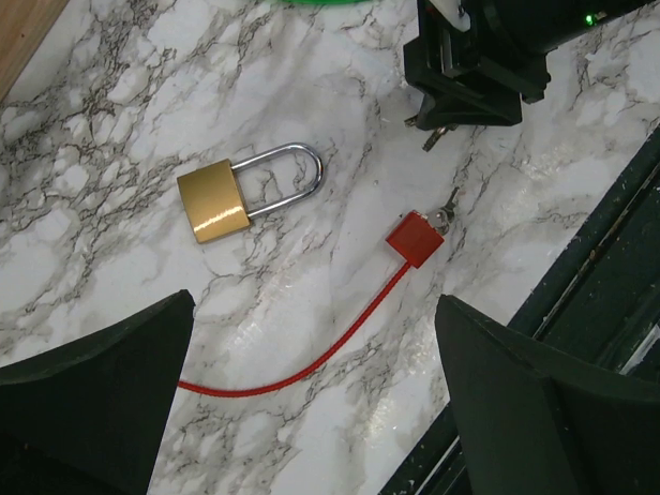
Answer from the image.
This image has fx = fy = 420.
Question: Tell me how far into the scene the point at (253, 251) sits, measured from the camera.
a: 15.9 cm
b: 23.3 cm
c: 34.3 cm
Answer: c

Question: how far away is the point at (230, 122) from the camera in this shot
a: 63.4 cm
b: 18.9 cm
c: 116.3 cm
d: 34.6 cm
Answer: d

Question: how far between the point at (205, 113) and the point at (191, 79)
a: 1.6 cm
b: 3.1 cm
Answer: b

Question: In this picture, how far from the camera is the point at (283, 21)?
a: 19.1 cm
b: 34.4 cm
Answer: b

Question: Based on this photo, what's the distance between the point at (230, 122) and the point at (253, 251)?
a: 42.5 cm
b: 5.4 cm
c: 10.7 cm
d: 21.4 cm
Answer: c

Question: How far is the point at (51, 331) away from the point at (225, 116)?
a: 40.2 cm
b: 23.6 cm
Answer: b

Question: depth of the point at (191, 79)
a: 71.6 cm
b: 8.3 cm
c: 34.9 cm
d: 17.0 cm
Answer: c

